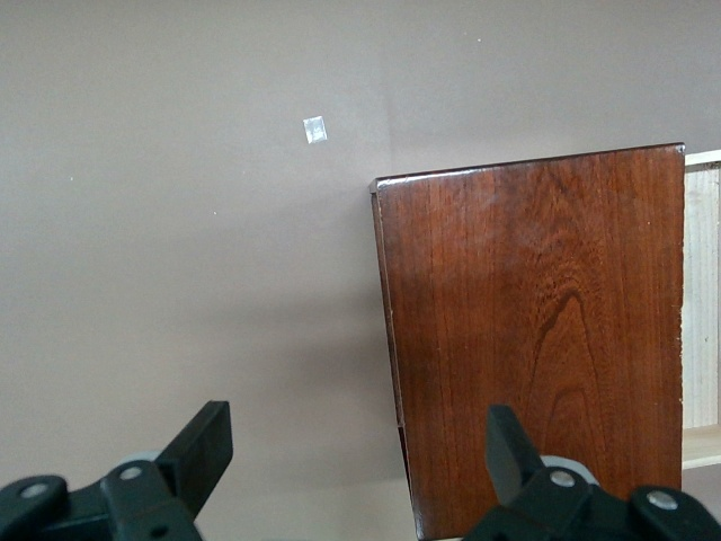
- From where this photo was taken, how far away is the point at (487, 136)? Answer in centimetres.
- 54.7 cm
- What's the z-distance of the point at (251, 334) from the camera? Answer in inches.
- 22.8 in
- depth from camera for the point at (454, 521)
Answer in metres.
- 0.407 m
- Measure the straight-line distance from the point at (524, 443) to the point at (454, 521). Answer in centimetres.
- 34.1 cm
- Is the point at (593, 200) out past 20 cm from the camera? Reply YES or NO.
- YES
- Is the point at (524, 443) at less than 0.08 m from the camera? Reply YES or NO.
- NO
